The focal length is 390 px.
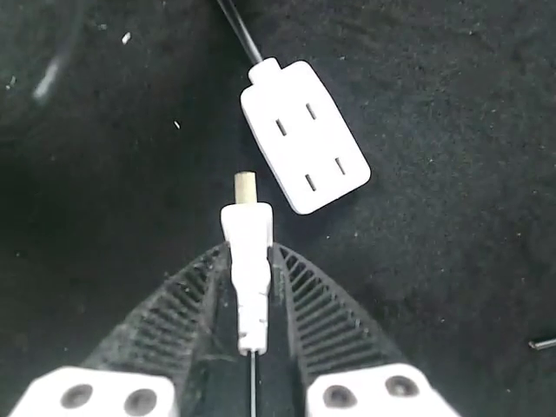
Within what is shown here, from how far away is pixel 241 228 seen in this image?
0.123 m

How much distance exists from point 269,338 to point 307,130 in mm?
78

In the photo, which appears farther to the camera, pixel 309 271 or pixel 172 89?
pixel 172 89

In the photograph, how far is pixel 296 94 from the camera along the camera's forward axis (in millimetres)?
135

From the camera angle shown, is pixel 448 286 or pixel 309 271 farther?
pixel 448 286

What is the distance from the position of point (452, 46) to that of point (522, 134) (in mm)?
45

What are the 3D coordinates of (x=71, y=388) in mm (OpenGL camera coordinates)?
(-37, -34, -73)

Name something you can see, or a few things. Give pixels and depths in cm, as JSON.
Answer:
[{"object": "askew outlet socket", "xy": [303, 148], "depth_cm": 13.4}, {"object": "white plug", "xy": [248, 252], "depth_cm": 12.2}]

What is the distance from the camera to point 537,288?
0.159 metres

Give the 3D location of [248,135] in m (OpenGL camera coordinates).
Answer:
(-0.009, 0.026, -0.153)

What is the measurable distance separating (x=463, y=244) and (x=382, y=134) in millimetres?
54

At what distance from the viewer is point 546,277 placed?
0.159 meters

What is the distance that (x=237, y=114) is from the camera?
0.152 m

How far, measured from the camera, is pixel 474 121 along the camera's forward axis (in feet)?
0.513

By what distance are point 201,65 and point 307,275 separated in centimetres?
9.1

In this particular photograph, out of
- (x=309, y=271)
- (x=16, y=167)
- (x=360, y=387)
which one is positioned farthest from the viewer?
(x=16, y=167)

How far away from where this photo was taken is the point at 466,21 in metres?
0.155

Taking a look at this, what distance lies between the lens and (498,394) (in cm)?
15.9
